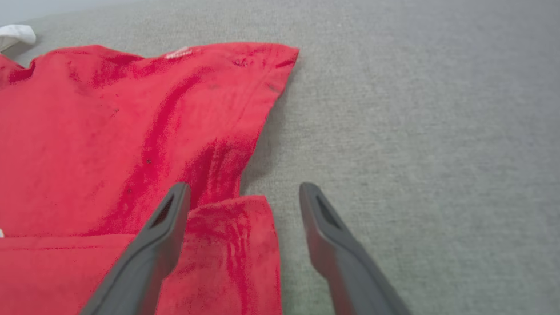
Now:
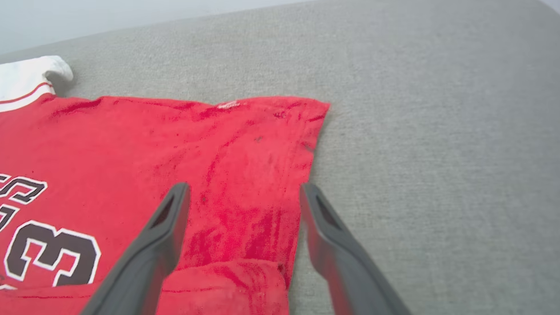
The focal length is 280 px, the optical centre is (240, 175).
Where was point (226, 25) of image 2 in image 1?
[192, 8]
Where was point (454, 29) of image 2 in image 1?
[497, 21]
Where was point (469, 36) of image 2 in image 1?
[519, 32]
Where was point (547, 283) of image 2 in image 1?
out of view
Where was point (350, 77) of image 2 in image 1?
[367, 87]
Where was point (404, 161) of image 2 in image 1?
[464, 234]
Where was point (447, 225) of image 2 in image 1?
out of view
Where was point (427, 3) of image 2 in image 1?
out of view
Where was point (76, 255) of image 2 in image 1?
out of view
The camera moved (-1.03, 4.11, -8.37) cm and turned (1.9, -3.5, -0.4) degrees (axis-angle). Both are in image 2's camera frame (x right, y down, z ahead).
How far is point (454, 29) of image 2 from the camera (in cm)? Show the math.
Same point in image 1: (497, 21)
Lens distortion: too large to triangulate
Estimated depth ≈ 27.6 cm
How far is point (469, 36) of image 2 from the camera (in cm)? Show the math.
Same point in image 1: (519, 32)
Lens distortion: too large to triangulate
Estimated depth ≈ 26.6 cm
